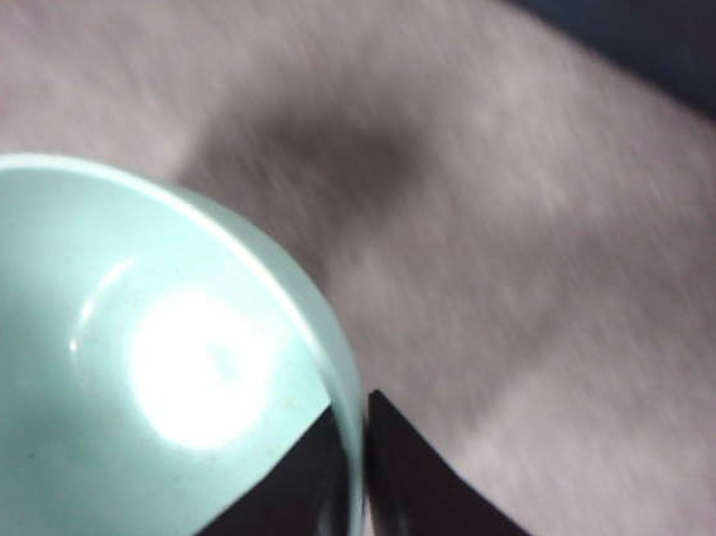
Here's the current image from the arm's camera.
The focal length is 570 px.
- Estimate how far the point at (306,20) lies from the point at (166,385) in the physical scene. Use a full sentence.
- The estimated distance from the point at (306,20) to the point at (166,385) is 11.5 centimeters.
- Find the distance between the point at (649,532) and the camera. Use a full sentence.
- From where the picture was taken, the point at (649,532) is about 16.2 centimeters away.
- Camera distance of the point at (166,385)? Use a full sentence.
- The estimated depth of the point at (166,385) from the camera is 17.2 centimeters.
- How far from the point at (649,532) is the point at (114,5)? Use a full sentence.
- Measured in 3D, the distance from the point at (114,5) to the point at (649,532) is 22.1 centimeters.
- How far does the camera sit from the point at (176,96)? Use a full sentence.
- The depth of the point at (176,96) is 17.4 centimeters.
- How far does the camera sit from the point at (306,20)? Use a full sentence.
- Measured from the camera, the point at (306,20) is 16.4 centimeters away.
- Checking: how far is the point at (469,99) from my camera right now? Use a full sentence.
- Seen from the camera, the point at (469,99) lies at a depth of 15.7 centimeters.
